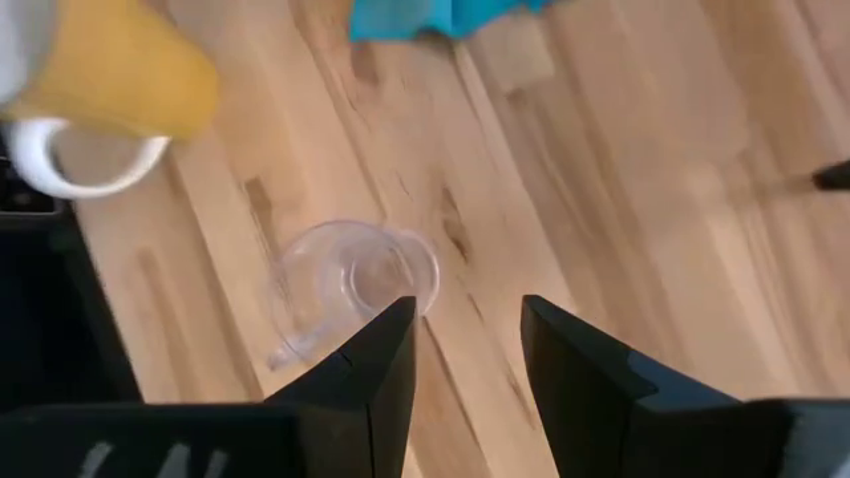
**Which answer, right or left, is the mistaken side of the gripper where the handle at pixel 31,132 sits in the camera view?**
right

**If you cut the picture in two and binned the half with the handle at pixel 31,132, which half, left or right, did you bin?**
left

